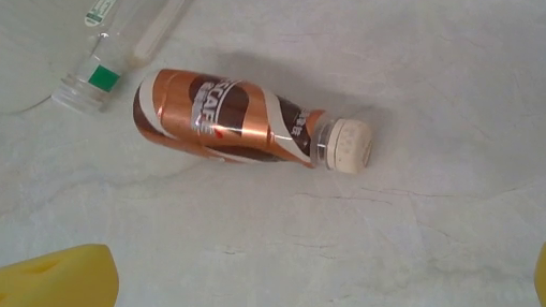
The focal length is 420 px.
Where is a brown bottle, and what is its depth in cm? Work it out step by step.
Position in the image: (217, 117)
Opposite edges: (134, 102), (370, 147)
Apparent size = sqrt((370 - 134)^2 + (147 - 102)^2) = 240 px
Actual size: about 16.2 cm
Depth = focal length * actual size / apparent size = 420 * 16.2 / 240 = 28.4 cm
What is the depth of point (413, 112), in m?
0.27
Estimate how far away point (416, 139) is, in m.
0.26
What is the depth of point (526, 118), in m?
0.24
